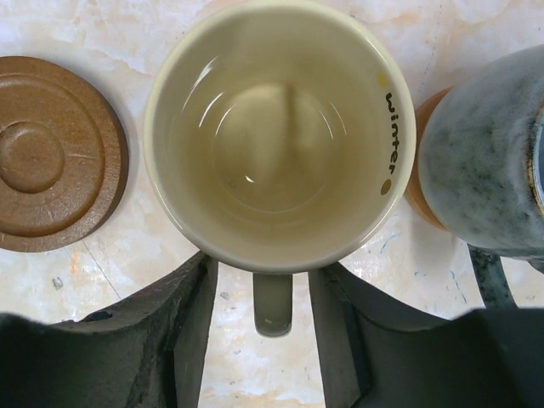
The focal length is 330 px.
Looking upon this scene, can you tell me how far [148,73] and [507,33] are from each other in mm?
213

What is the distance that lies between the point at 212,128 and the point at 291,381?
16.8 cm

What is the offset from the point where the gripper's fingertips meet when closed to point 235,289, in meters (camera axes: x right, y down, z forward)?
(-0.019, 0.031, 0.058)

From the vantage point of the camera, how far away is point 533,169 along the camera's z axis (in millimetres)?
110

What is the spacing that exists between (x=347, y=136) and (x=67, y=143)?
0.510 ft

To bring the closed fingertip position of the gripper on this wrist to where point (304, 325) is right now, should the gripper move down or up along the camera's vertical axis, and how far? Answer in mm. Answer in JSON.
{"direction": "down", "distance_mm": 55}

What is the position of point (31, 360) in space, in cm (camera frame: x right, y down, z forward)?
(-2.7, 1.7, 3.6)

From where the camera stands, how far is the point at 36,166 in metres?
0.190

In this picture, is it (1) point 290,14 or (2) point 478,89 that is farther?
(2) point 478,89

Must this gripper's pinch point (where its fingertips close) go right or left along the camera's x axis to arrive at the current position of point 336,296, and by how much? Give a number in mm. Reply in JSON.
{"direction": "right", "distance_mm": 21}

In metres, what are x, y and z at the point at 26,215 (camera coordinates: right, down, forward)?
(-0.141, 0.005, 0.190)

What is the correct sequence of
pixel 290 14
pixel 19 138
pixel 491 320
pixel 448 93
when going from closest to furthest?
1. pixel 491 320
2. pixel 290 14
3. pixel 448 93
4. pixel 19 138

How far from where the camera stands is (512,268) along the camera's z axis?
0.694ft

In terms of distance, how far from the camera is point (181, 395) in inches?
3.42

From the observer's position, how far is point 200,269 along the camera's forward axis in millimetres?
114

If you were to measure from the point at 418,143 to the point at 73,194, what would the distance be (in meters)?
0.194

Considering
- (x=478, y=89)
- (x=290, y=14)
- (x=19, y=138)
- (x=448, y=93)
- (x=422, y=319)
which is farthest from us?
(x=19, y=138)

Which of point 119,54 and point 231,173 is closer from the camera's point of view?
point 231,173

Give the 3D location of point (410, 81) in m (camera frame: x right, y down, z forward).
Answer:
(0.082, -0.075, 0.197)

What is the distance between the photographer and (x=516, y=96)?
0.389 ft

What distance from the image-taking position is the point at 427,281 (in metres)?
0.211

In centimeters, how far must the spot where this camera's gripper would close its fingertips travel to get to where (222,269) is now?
6.5

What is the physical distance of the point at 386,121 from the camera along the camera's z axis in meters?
0.106

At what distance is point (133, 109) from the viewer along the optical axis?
194 mm

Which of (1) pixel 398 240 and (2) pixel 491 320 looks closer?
(2) pixel 491 320

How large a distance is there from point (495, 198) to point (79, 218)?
0.676ft

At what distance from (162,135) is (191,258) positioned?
0.049m
